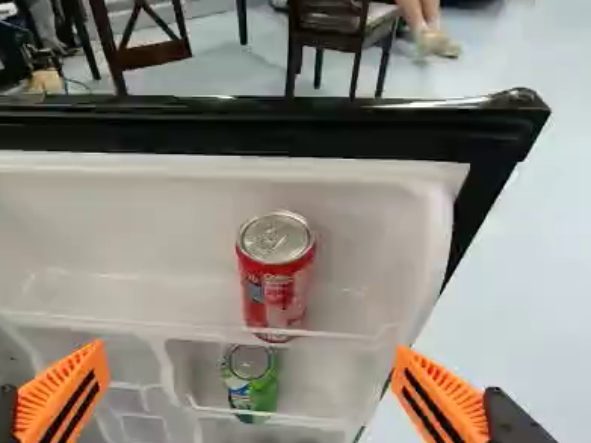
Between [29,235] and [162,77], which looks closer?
[29,235]

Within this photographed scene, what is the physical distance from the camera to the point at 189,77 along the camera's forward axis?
2.417 meters

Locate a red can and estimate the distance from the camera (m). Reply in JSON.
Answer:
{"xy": [275, 272], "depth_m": 0.235}

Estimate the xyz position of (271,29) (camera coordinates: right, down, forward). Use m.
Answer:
(-0.213, -1.543, 3.182)

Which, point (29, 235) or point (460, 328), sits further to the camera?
point (460, 328)

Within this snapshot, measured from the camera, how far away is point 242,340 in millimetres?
297

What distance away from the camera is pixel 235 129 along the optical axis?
9.42 inches

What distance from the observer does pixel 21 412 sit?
11.0cm

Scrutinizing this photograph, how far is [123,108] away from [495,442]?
0.832 feet

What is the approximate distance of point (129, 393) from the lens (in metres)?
0.392

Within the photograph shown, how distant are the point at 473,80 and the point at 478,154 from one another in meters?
2.487

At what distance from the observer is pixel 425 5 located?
8.586 feet

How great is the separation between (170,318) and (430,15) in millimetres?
2892

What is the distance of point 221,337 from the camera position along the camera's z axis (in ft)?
0.972

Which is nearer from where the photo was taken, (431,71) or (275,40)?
(431,71)

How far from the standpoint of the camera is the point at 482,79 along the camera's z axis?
243.4cm

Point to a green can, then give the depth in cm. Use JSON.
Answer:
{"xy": [250, 384], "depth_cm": 35.3}

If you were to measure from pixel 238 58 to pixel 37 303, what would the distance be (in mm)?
2675

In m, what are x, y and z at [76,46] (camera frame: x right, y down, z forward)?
(-1.423, -1.131, 2.363)
